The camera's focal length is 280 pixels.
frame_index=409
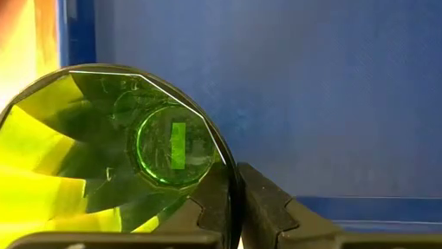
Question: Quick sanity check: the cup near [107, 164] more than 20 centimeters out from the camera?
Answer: No.

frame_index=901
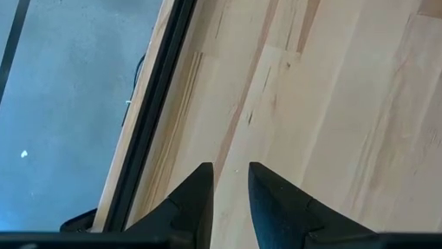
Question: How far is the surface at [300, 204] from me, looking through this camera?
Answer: The surface at [300, 204] has a depth from the camera of 7.2 centimeters.

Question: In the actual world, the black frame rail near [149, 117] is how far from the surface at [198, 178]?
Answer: Measured in 3D, the distance from the black frame rail near [149, 117] to the surface at [198, 178] is 27.4 centimeters.

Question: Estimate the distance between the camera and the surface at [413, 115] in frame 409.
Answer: The z-distance from the camera to the surface at [413, 115] in frame 409 is 22.8 centimeters.

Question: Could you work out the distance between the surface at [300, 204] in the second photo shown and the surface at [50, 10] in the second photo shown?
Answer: A straight line from the surface at [300, 204] in the second photo shown to the surface at [50, 10] in the second photo shown would be 182.5 centimeters long.

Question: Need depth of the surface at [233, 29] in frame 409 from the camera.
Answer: The z-distance from the camera to the surface at [233, 29] in frame 409 is 22.8 centimeters.

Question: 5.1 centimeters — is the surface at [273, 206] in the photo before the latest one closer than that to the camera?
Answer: No.

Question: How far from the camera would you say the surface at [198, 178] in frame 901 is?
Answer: The surface at [198, 178] in frame 901 is at a depth of 8.9 centimeters.

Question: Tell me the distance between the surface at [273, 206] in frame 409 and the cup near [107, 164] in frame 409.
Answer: The estimated distance from the cup near [107, 164] in frame 409 to the surface at [273, 206] in frame 409 is 9.0 centimeters.

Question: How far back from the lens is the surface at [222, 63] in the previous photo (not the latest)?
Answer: The scene depth at the surface at [222, 63] in the previous photo (not the latest) is 23.0 centimeters.

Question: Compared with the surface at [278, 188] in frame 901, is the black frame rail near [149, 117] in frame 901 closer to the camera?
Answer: No.

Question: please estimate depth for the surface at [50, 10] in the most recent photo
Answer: The camera is separated from the surface at [50, 10] in the most recent photo by 148.7 centimeters.

